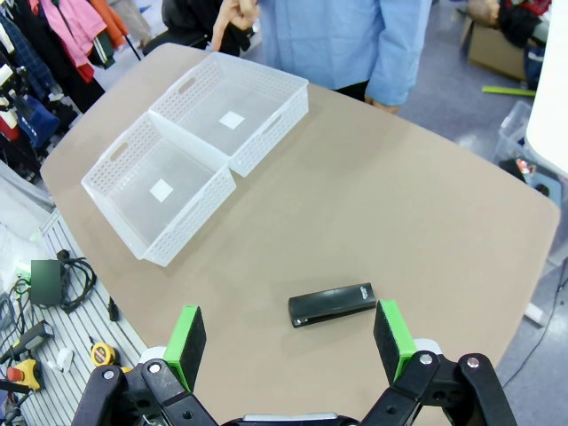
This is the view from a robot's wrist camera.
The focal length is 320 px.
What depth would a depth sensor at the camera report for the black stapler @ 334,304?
401 millimeters

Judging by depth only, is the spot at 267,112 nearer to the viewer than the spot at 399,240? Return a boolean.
false

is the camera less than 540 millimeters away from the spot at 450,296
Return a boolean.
true

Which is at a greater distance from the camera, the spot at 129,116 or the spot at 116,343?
the spot at 129,116

